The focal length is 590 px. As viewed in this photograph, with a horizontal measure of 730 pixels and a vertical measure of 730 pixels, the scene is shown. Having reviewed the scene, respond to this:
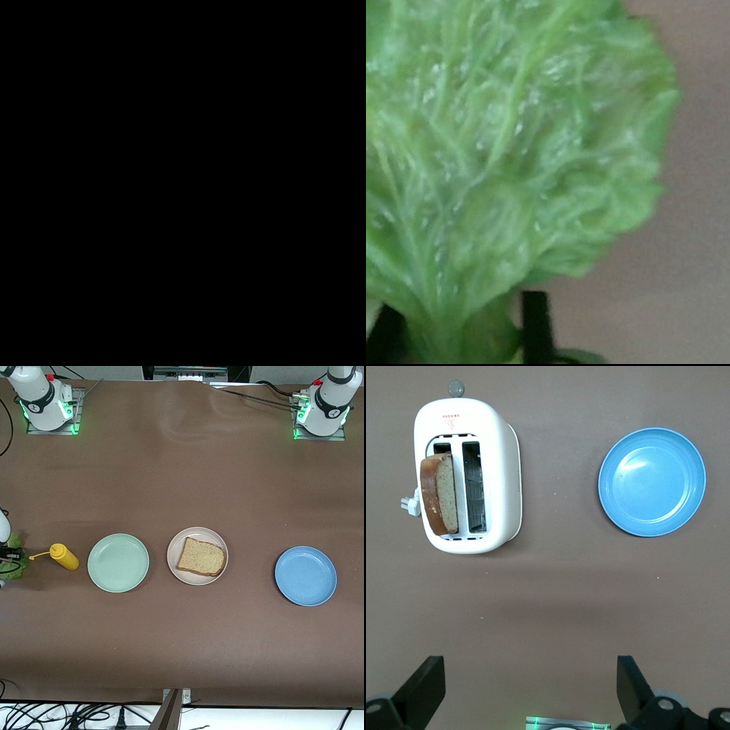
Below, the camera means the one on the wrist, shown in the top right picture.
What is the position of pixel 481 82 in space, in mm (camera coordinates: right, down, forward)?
(-13, -20, 114)

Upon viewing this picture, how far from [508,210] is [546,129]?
19mm

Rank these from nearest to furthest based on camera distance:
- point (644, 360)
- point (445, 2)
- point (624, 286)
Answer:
point (445, 2) < point (624, 286) < point (644, 360)

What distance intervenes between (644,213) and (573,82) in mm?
36

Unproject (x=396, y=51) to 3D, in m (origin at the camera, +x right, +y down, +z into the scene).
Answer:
(-0.029, -0.025, 0.109)

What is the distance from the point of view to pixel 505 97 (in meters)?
0.116

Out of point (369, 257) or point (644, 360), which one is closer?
point (369, 257)

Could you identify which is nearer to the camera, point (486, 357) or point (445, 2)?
point (445, 2)

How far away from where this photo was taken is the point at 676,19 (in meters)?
0.123

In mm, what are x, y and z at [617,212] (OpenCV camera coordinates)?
(15, 6, 133)

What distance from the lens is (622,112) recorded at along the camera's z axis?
12.5 cm

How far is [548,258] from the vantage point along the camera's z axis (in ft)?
0.450

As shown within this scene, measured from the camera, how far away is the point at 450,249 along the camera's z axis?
0.125 meters

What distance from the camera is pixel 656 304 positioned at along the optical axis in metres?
0.178

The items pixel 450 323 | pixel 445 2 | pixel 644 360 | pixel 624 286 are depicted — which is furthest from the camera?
pixel 644 360

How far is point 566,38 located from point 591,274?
75 mm

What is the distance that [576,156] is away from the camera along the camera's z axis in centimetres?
12.5

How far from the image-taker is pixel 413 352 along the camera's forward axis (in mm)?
143

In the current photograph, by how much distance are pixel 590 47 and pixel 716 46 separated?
30 millimetres

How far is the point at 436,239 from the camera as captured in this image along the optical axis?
4.88 inches

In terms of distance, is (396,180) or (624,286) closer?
(396,180)

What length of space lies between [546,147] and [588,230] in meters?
0.023

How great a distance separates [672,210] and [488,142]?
59mm
